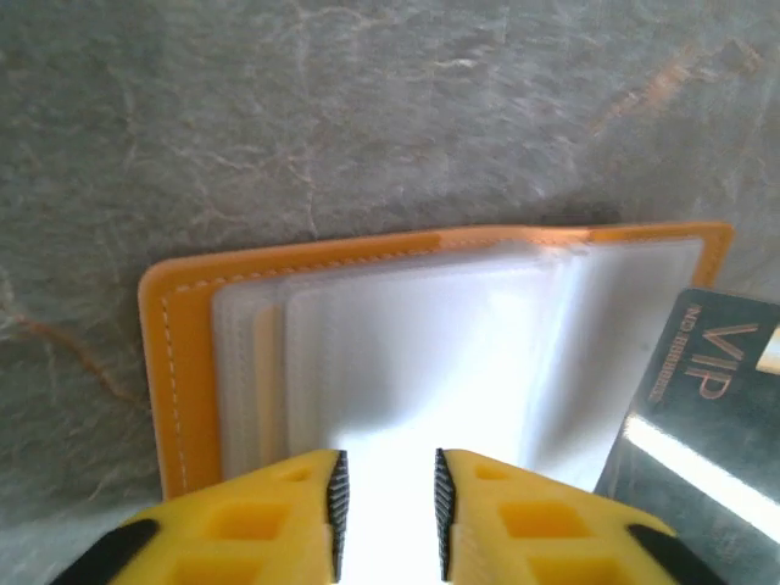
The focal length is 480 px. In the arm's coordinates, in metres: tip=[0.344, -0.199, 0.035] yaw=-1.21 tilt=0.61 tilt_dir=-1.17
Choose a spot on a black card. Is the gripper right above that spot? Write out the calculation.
Black card: at (707, 414)
Going straight down, the gripper lands at: (368, 448)
Offset right in the image ≈ 0.065 m
Offset up in the image ≈ 0.001 m
Image right, in the arm's axes = (cos(yaw), sin(yaw)) = (cos(-1.21), sin(-1.21)) = (0.353, -0.936)
Image up, in the arm's axes = (-sin(yaw), cos(yaw)) = (0.936, 0.353)
Move = offset right × image right + offset up × image up = 0.065 × (0.353, -0.936) + 0.001 × (0.936, 0.353) = (0.024, -0.060) m
Target = tip + move = (0.344, -0.199) + (0.024, -0.060) = (0.368, -0.259) m
Distance to move = √(0.024² + (-0.060)²) = 0.065 m
Lined up (within 0.02 m)? 0.065 ≥ 0.02, so no
